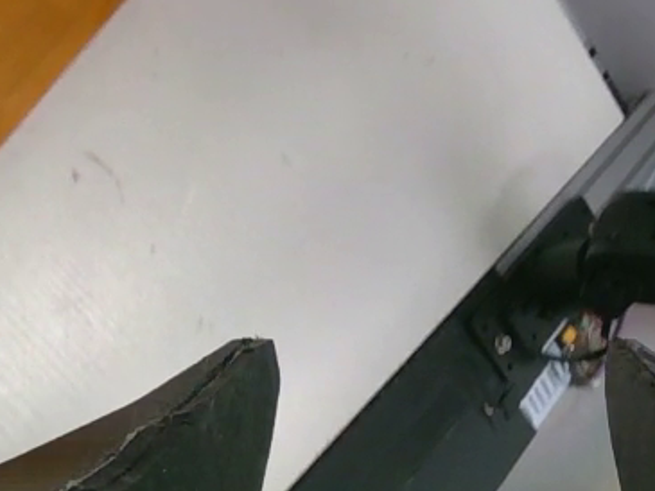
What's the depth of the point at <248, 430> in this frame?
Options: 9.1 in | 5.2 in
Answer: 5.2 in
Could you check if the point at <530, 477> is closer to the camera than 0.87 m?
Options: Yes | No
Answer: Yes
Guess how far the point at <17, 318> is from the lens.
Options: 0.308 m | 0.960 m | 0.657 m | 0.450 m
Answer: 0.450 m
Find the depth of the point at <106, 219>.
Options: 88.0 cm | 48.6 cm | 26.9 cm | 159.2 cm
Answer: 48.6 cm
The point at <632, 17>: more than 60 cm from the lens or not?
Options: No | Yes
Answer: Yes
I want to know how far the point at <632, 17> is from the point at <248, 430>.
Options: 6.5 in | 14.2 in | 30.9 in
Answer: 30.9 in
